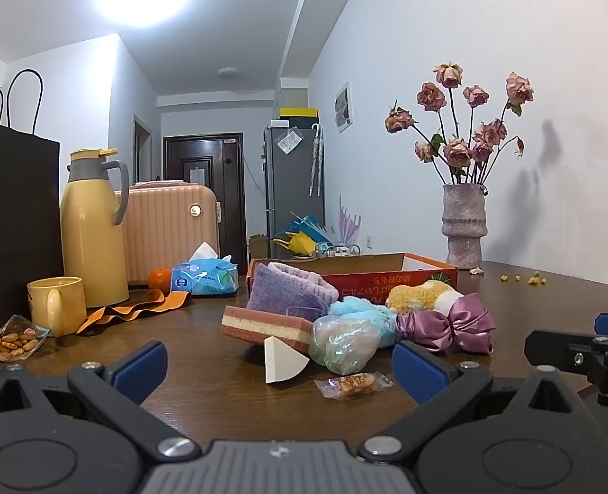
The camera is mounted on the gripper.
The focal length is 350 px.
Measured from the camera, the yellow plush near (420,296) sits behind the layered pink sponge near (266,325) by 12.0 centimetres.
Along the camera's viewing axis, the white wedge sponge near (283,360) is 31.9 centimetres out.
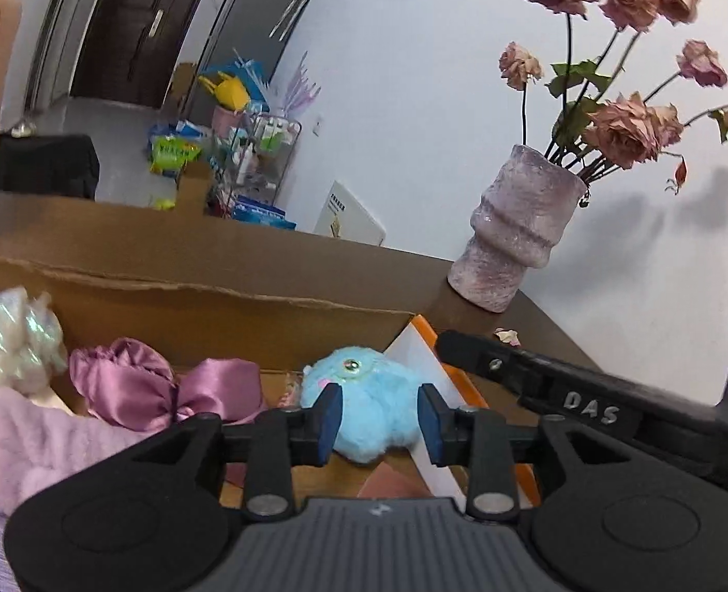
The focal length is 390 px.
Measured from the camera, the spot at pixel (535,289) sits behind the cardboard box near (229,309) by 50.3 centimetres.
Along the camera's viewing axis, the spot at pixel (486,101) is 88.0 centimetres out.
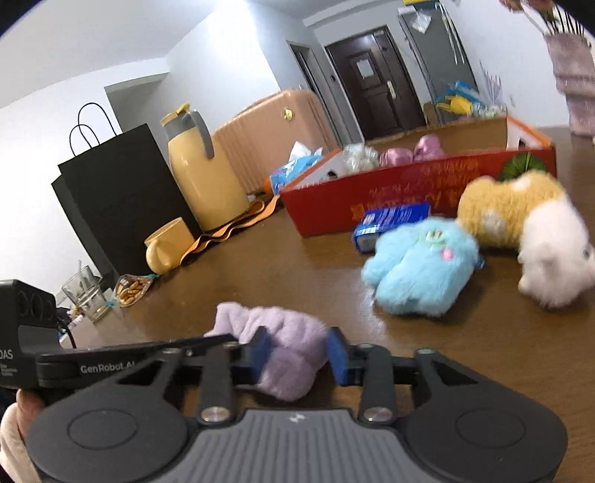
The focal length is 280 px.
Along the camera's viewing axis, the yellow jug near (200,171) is 58.2 centimetres out.
